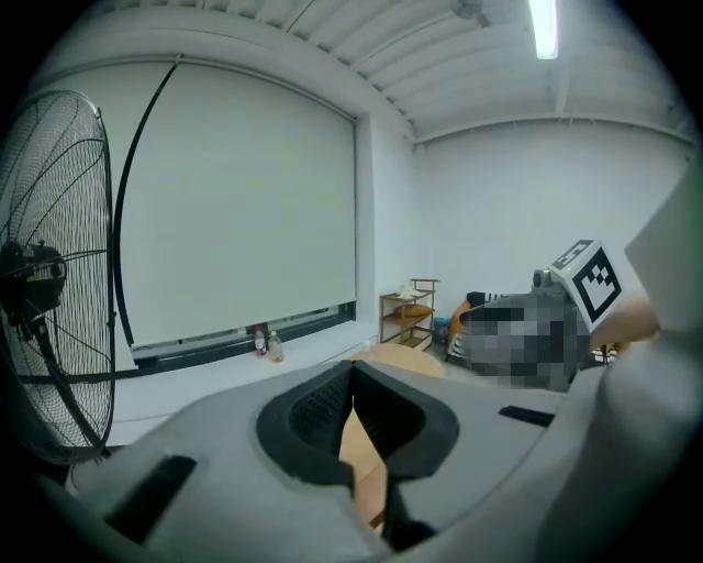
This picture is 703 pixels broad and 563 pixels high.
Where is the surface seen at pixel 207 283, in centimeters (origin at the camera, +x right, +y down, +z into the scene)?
(-83.5, 1.0, 78.1)

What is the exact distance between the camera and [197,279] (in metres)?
0.740

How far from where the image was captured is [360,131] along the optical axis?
1.397 metres

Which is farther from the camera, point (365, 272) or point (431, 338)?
point (431, 338)

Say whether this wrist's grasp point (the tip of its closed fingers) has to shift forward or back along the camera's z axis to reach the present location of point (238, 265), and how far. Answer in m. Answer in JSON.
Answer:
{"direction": "forward", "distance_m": 0.798}

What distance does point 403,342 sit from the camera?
1.883 m

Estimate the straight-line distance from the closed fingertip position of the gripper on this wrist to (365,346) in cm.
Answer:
63.1

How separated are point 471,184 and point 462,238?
70.3 centimetres

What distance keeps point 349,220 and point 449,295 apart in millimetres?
1593

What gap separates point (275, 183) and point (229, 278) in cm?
71.4

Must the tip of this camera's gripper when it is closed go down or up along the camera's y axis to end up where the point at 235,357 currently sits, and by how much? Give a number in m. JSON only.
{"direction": "down", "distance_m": 0.489}

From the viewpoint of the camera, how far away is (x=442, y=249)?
200.4cm

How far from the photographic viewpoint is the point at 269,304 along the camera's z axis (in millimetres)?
1069

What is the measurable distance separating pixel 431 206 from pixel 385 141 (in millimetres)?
1025

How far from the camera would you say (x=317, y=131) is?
115.6cm

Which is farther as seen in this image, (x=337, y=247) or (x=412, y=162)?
(x=412, y=162)

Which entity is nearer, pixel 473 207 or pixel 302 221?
pixel 302 221

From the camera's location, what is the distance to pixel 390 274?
168.5 cm

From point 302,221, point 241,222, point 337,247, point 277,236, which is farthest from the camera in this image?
point 337,247

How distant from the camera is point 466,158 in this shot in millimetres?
1587

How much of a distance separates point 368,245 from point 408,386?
1517 millimetres

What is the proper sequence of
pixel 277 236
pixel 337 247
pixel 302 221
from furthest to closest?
pixel 337 247
pixel 302 221
pixel 277 236

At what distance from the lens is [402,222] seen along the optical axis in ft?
5.833

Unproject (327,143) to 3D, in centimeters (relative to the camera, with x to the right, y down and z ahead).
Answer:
(-21.5, -125.8, 124.6)

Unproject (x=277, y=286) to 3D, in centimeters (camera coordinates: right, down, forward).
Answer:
(-51.8, 3.5, 109.9)

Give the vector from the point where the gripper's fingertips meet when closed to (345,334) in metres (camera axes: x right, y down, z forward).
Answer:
(-0.063, 0.428, 1.340)

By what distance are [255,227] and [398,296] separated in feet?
4.299
